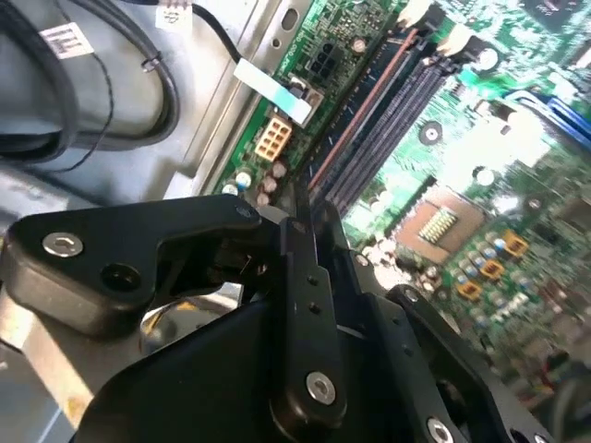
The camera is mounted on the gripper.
between the surface at x=290, y=111 and the surface at x=195, y=258 which is further from camera The surface at x=290, y=111
Which of the surface at x=284, y=46 or the surface at x=464, y=326 is the shorter distance from the camera? The surface at x=284, y=46
Depth of the surface at x=319, y=15 from the viewer? 15.5 cm
Need depth of the surface at x=366, y=140 from the camera. 17.7 cm
Camera-to-surface at x=17, y=22 range? 13.8 cm
What is the true 3D distance from the surface at x=195, y=258 to the surface at x=366, y=140? 11.1 cm
The surface at x=464, y=326 from the surface at x=284, y=46, distance? 20.5 cm
